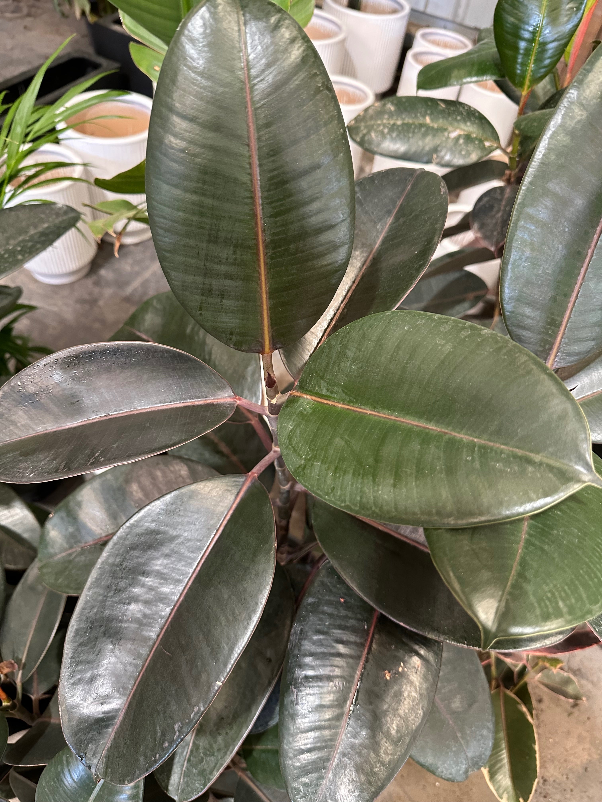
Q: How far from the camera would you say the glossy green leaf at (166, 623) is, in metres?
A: 0.337 metres or so.
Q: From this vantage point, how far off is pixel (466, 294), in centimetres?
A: About 57.0 centimetres.
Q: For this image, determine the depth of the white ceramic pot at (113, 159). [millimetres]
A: The depth is 887 millimetres.
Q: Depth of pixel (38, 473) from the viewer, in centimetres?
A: Close to 33.2 centimetres.
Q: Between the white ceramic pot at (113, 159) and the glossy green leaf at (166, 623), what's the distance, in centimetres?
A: Approximately 72.3 centimetres.
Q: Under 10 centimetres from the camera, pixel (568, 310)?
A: no
